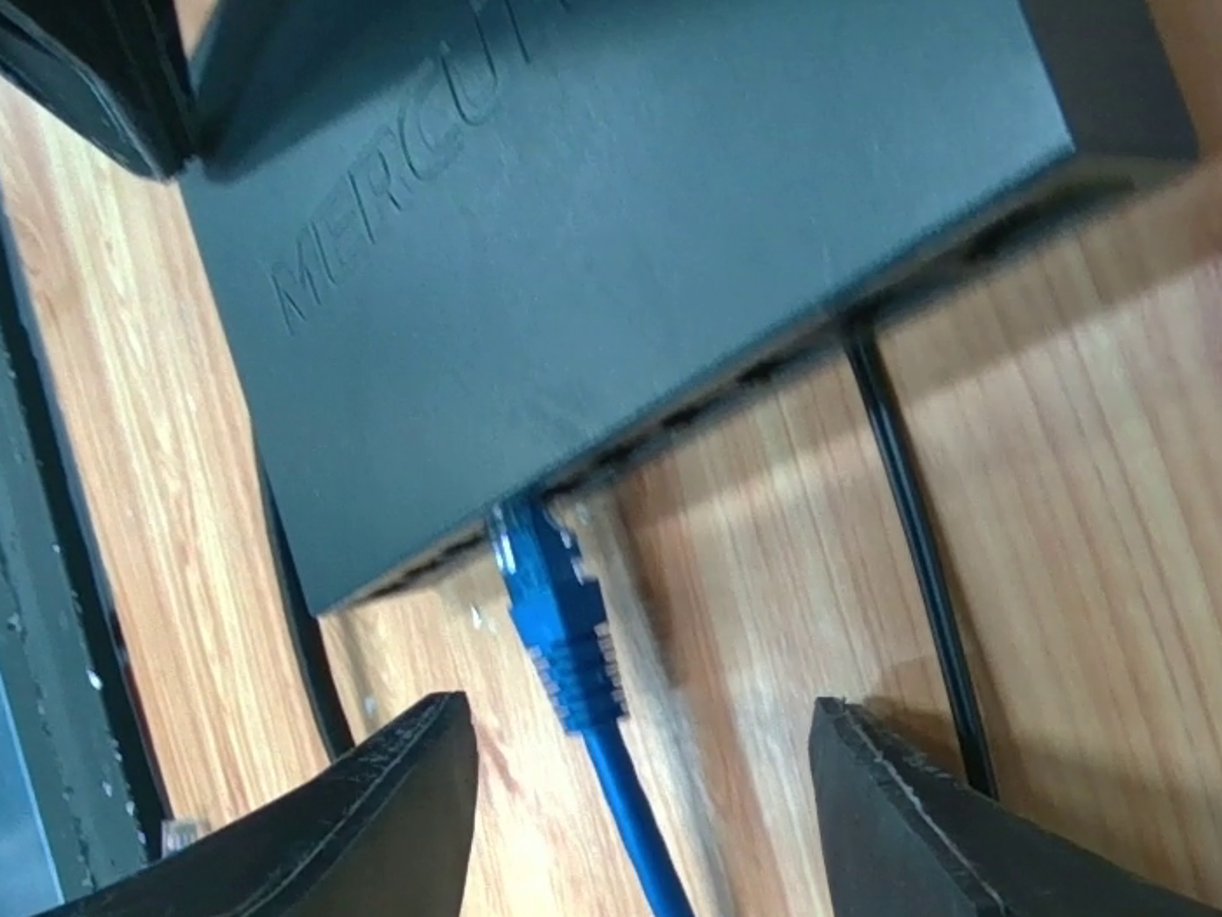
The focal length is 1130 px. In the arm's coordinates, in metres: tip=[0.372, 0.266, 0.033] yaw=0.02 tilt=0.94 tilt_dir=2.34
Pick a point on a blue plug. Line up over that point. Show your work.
Blue plug: at (550, 591)
Going straight down, the gripper lands at: (747, 691)
Offset right in the image ≈ -0.022 m
Offset up in the image ≈ 0.014 m
Image right, in the arm's axes = (cos(yaw), sin(yaw)) = (cos(0.02), sin(0.02)) = (1.000, 0.020)
Image up, in the arm's axes = (-sin(yaw), cos(yaw)) = (-0.020, 1.000)
Move = offset right * image right + offset up * image up = -0.022 * (1.000, 0.020) + 0.014 * (-0.020, 1.000) = (-0.022, 0.014) m
Target = tip + move = (0.372, 0.266) + (-0.022, 0.014) = (0.350, 0.280) m
Length of the move = sqrt((-0.022)^2 + 0.014^2) = 0.026 m
Already lined up (within 0.02 m)? 0.026 >= 0.02, so no
